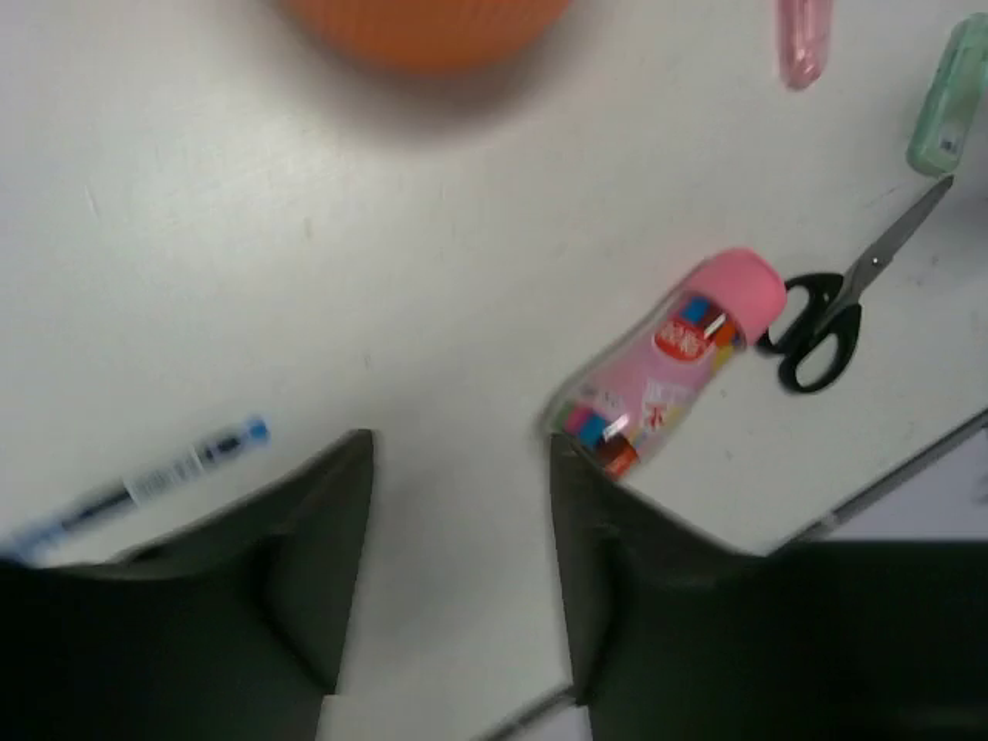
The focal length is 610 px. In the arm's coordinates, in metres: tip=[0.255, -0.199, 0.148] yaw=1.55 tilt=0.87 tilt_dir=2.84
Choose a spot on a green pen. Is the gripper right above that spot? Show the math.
Green pen: pixel (959, 85)
Going straight down, the gripper lands at: (385, 396)
Error right in the picture ≈ 0.308 m
Error up in the picture ≈ 0.163 m
Picture right, in the arm's axes = (cos(yaw), sin(yaw)) = (cos(1.55), sin(1.55)) = (0.021, 1.000)
Picture up, in the arm's axes = (-sin(yaw), cos(yaw)) = (-1.000, 0.021)
Move = error right * picture right + error up * picture up = 0.308 * (0.021, 1.000) + 0.163 * (-1.000, 0.021) = (-0.157, 0.311) m
Target = tip + move = (0.255, -0.199) + (-0.157, 0.311) = (0.098, 0.112) m
Length of the move = sqrt((-0.157)^2 + 0.311^2) = 0.348 m
Lined up (within 0.02 m)? 0.348 >= 0.02, so no
